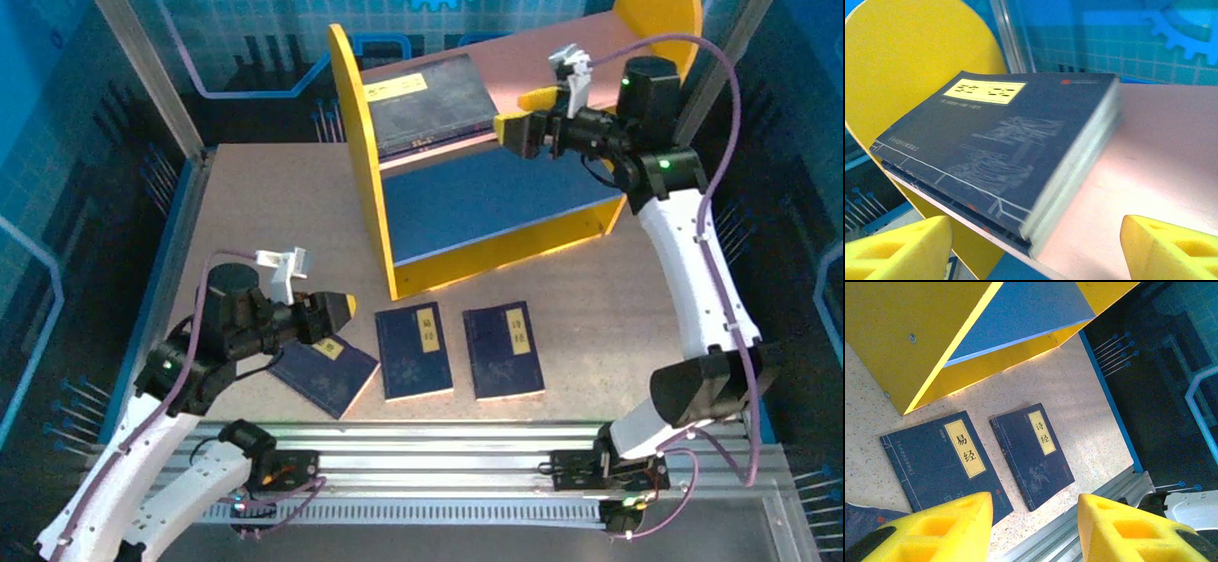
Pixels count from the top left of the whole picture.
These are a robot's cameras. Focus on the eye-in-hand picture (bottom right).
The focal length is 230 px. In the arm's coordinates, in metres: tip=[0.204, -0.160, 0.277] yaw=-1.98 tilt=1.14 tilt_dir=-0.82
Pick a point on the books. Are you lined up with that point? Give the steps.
Books: pixel (941, 457)
Going straight down, the gripper lands at: (889, 532)
Offset right in the image ≈ 0.038 m
Offset up in the image ≈ 0.101 m
Image right, in the arm's axes = (cos(yaw), sin(yaw)) = (cos(-1.98), sin(-1.98)) = (-0.398, -0.917)
Image up, in the arm's axes = (-sin(yaw), cos(yaw)) = (0.917, -0.398)
Move = offset right · image right + offset up · image up = 0.038 · (-0.398, -0.917) + 0.101 · (0.917, -0.398) = (0.077, -0.075) m
Goal = tip + move = (0.204, -0.160) + (0.077, -0.075) = (0.281, -0.235) m
Length of the move = √(0.077² + (-0.075)²) = 0.107 m
Lined up (within 0.02 m)? 0.107 ≥ 0.02, so no
